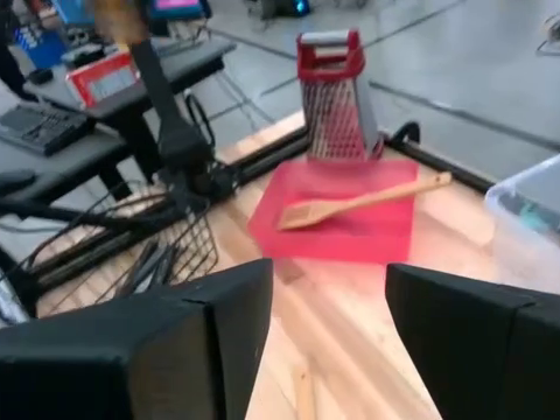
Query: please estimate depth for the wooden fork at (x=358, y=201)
Options: 152 mm | 242 mm | 387 mm | 617 mm
Result: 617 mm
Query: what is distance between point (x=315, y=397) and the wooden fork at (x=358, y=201)
Options: 173 mm | 305 mm
Result: 305 mm
Query: what depth is point (x=153, y=243) at
Options: 406 mm | 724 mm
Result: 724 mm
Query: Let me know the depth of point (x=226, y=156).
Options: 3814 mm | 931 mm | 7721 mm | 1884 mm
Result: 931 mm
Query: Estimate, in the real 3D scene, the distance from point (x=279, y=134) to point (x=226, y=156).
Options: 142 mm | 273 mm | 74 mm | 39 mm
Result: 142 mm
Query: Of point (x=279, y=134) and point (x=198, y=352), which lies nearer to the camera?
Options: point (x=279, y=134) | point (x=198, y=352)
Result: point (x=198, y=352)
Query: whether point (x=495, y=391) is farther from the viewer than point (x=315, y=397)
Options: No | Yes
Result: No
